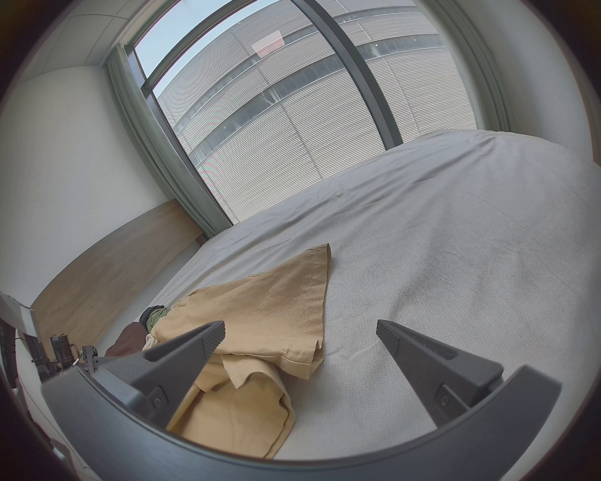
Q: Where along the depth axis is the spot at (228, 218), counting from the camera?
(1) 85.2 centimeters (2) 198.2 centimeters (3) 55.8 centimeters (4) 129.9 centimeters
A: 4
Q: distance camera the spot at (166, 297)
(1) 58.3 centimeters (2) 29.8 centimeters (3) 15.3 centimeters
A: 1
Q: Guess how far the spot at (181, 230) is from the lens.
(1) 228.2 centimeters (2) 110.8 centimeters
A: 2
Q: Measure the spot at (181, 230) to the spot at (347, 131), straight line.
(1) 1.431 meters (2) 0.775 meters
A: 1
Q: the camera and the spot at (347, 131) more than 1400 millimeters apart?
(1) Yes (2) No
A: 2
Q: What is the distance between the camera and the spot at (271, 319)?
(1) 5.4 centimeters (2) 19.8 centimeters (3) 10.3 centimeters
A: 2
